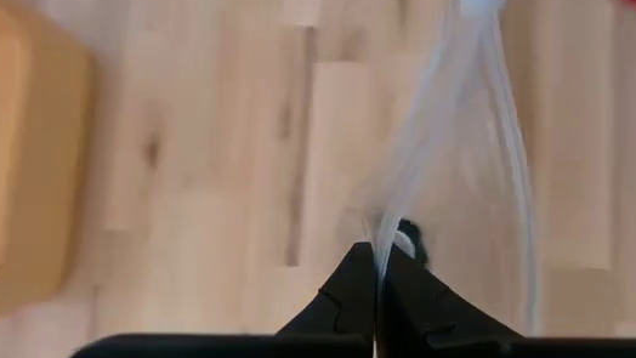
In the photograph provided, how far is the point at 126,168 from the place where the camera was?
35.1 centimetres

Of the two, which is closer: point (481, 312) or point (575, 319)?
point (481, 312)

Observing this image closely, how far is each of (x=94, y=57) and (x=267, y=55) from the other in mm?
168

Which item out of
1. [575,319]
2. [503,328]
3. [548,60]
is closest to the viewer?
[503,328]

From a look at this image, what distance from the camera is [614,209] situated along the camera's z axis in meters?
0.266

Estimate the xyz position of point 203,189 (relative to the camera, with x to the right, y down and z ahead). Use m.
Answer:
(-0.096, 0.009, 0.333)

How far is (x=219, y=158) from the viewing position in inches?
13.16

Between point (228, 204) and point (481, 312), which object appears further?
point (228, 204)

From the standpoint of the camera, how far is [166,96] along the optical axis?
0.353 meters

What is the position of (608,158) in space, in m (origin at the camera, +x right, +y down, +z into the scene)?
(0.209, -0.015, 0.271)

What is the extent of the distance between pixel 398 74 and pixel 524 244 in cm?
16.0

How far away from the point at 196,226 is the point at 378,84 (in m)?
0.189

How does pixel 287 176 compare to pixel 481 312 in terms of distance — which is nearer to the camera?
pixel 481 312

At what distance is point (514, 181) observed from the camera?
28.4 centimetres

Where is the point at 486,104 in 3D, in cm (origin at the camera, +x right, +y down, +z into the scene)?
(12.8, -5.6, 29.5)

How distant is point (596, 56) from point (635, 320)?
0.191m

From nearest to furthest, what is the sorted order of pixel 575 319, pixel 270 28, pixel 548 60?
pixel 575 319 → pixel 548 60 → pixel 270 28

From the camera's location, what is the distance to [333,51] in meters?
0.326

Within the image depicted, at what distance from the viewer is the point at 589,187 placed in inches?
10.69

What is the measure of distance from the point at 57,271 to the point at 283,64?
25.4 centimetres

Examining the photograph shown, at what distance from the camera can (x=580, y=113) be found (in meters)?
0.280

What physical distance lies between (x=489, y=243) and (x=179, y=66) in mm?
297

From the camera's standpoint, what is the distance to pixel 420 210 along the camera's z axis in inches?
11.64
